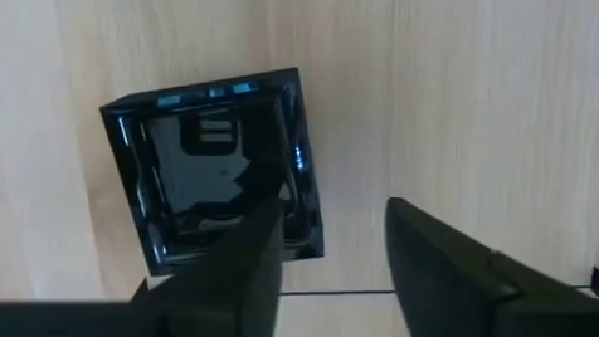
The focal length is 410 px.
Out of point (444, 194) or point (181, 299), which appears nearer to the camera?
point (181, 299)

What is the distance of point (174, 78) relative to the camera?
0.535 feet

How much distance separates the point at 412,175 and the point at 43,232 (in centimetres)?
16.5

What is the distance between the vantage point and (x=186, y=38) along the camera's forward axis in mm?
158

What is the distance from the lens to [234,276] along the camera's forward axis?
0.219 ft

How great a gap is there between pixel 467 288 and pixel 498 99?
0.412 ft

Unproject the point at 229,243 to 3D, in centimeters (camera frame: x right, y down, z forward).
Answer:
(-1.3, 1.4, 7.8)

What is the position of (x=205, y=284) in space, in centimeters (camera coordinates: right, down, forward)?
(-1.4, 1.8, 6.3)

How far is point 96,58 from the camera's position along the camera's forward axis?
15.8 centimetres

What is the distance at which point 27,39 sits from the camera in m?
0.15

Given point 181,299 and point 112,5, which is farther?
point 112,5

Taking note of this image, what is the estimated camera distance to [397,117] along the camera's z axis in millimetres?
172

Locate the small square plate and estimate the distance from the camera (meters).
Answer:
[217, 167], 0.124 meters

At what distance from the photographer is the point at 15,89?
160 mm

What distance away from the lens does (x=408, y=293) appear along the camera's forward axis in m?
0.09

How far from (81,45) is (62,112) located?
0.03 m

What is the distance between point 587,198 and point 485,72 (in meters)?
0.08
